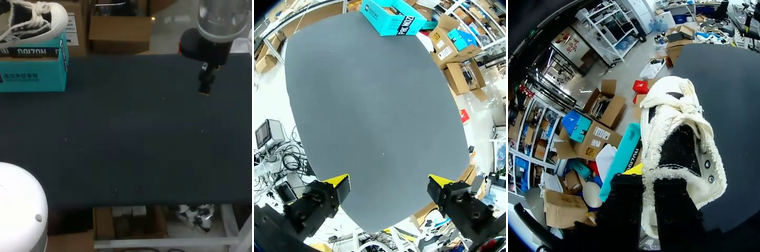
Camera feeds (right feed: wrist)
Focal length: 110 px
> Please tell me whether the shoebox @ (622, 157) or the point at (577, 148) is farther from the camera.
the point at (577, 148)
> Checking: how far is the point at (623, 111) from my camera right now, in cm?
approximately 182.5 cm
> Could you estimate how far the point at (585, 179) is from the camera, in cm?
approximately 126.5 cm
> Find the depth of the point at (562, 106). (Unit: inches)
approximately 77.8 in
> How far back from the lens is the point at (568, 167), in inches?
approximately 72.1 in
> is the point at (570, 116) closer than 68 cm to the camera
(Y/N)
N
